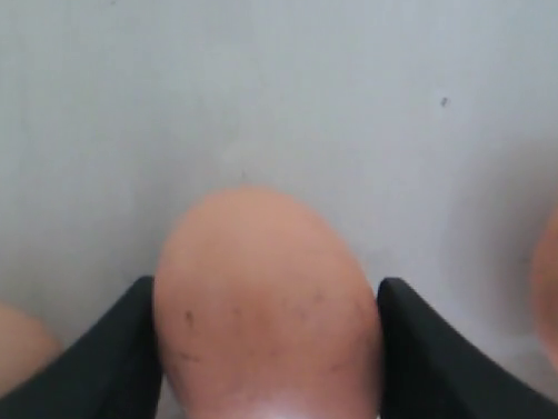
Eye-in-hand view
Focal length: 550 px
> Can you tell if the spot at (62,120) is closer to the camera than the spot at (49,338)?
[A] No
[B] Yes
A
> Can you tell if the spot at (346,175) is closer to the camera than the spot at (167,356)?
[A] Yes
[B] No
B
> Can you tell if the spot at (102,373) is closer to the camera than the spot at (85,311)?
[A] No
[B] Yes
B
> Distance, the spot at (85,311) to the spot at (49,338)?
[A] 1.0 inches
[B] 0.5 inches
A
